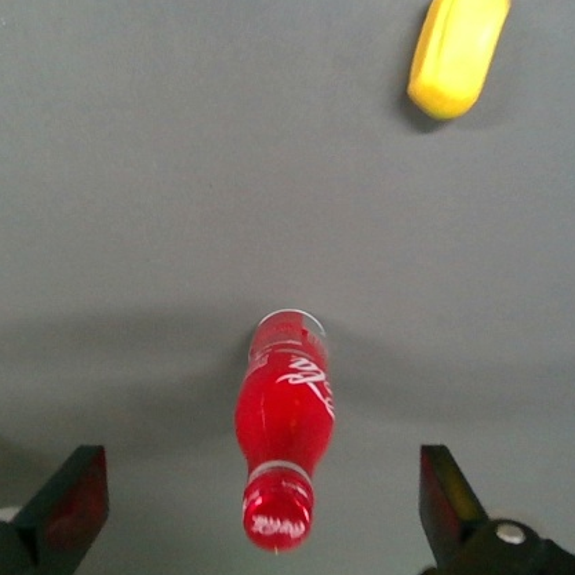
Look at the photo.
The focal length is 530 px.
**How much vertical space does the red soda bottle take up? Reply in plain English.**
Its top is 19.9 cm up.

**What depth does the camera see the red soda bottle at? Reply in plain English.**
Around 22.7 cm.

